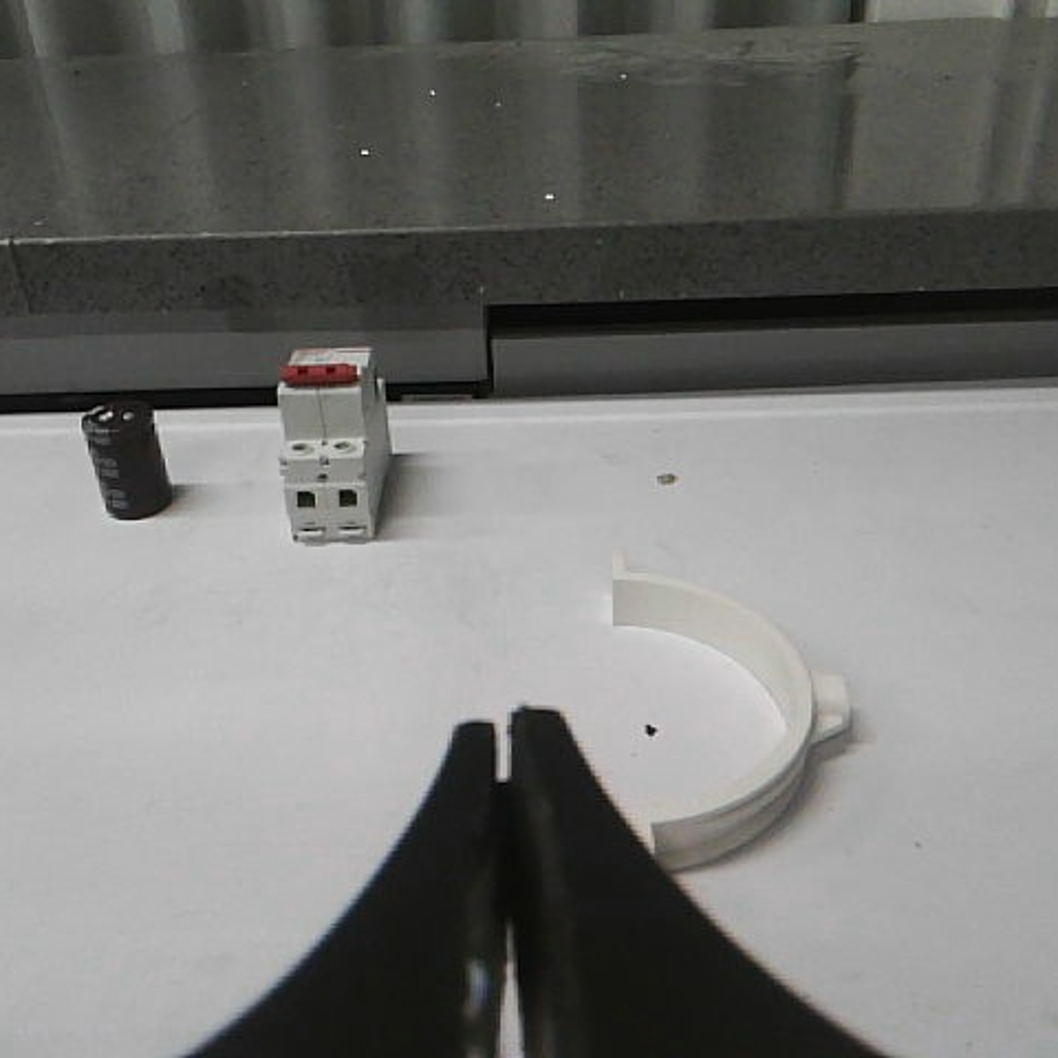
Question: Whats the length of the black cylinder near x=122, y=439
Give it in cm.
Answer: 5.3 cm

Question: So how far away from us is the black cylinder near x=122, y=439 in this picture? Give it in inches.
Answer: 18.7 in

